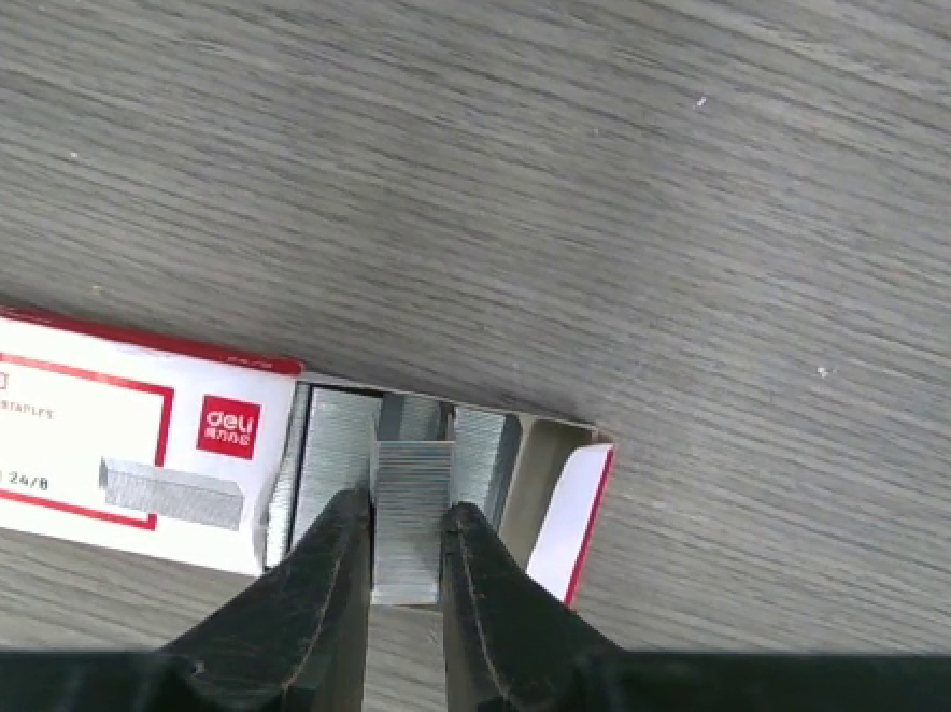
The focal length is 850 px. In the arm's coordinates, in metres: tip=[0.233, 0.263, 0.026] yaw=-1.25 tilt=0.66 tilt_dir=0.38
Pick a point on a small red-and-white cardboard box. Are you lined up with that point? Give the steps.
Small red-and-white cardboard box: pixel (108, 435)
Spot straight below the gripper: (404, 520)
Offset right in the image ≈ -0.052 m
Offset up in the image ≈ 0.015 m
Image right, in the arm's axes = (cos(yaw), sin(yaw)) = (cos(-1.25), sin(-1.25)) = (0.315, -0.949)
Image up, in the arm's axes = (-sin(yaw), cos(yaw)) = (0.949, 0.315)
Move = offset right * image right + offset up * image up = -0.052 * (0.315, -0.949) + 0.015 * (0.949, 0.315) = (-0.002, 0.054) m
Target = tip + move = (0.233, 0.263) + (-0.002, 0.054) = (0.231, 0.317) m
Distance to move = sqrt((-0.002)^2 + 0.054^2) = 0.054 m
Lined up (within 0.02 m)? 0.054 >= 0.02, so no
